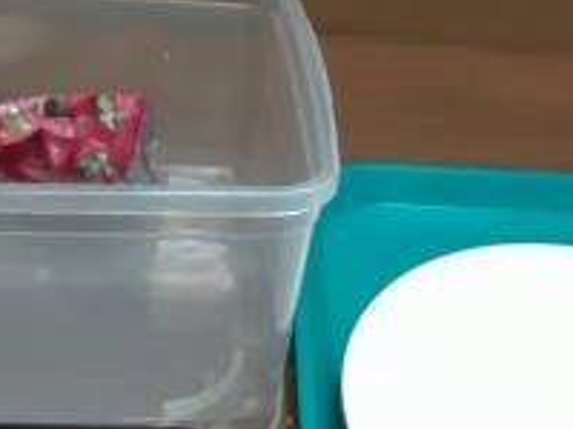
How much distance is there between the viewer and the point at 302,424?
306 millimetres

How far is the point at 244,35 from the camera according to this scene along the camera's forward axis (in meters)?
0.398

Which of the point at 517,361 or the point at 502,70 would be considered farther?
the point at 502,70

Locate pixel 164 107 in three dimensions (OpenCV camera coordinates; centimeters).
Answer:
(-5.4, -4.9, 42.1)

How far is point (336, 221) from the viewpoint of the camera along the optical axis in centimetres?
43.1

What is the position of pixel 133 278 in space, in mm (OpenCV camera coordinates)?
(-42, 18, 266)

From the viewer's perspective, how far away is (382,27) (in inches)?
24.22

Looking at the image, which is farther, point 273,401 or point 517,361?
point 517,361

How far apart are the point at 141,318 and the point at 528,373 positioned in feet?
0.496

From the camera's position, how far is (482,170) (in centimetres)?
44.8

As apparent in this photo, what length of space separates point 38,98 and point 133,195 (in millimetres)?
147

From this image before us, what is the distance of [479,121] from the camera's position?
1.747 ft

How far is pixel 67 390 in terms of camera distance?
0.292 m

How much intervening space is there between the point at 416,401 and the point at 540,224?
0.505 feet

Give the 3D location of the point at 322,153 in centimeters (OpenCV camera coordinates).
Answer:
(1.1, -1.8, 27.5)

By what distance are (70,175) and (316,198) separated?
0.475 feet

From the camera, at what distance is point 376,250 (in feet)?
1.358

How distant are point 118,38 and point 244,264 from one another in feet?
0.570

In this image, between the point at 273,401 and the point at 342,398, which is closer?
the point at 273,401

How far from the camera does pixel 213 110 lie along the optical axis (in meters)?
0.421

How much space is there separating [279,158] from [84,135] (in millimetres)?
83

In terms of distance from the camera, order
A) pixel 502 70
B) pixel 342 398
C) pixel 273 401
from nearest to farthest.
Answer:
pixel 273 401 → pixel 342 398 → pixel 502 70

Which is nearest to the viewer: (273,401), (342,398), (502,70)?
(273,401)
